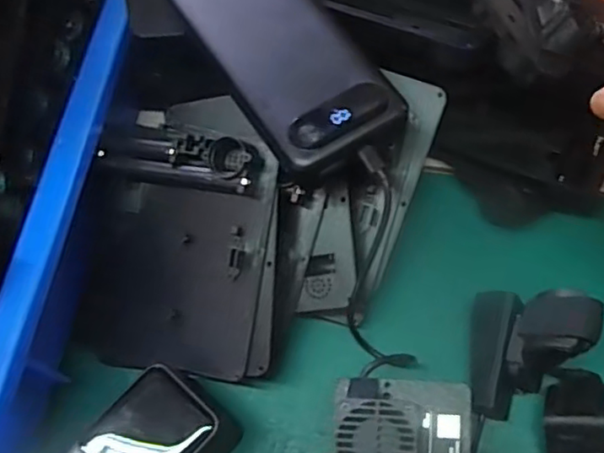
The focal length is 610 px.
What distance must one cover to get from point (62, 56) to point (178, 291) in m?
0.166

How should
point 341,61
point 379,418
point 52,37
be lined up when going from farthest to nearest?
point 52,37
point 341,61
point 379,418

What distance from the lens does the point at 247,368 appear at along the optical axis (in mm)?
343

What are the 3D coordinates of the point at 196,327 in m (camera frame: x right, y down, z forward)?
(-0.056, 0.057, 0.355)

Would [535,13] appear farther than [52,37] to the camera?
No

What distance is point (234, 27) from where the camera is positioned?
1.188 ft

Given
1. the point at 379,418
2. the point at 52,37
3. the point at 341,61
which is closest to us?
the point at 379,418

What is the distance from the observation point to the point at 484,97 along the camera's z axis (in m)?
0.380

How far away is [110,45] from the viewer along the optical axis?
391mm

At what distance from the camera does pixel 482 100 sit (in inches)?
14.97

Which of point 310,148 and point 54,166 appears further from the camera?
point 54,166

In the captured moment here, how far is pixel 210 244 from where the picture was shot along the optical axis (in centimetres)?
35.9

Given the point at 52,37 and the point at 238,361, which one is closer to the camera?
the point at 238,361

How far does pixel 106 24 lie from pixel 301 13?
0.121 m

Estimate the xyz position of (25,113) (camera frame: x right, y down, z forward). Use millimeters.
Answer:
(-146, -61, 368)

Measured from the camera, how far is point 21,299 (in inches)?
12.73

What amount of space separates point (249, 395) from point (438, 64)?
0.222m

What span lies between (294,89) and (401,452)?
0.640 feet

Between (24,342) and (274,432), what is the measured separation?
5.44 inches

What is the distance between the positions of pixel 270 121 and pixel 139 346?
0.496 ft

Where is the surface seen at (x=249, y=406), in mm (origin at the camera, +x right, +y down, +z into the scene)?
(-29, 106, 368)

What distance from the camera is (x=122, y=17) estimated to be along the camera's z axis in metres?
0.400

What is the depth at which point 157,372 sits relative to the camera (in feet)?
1.099
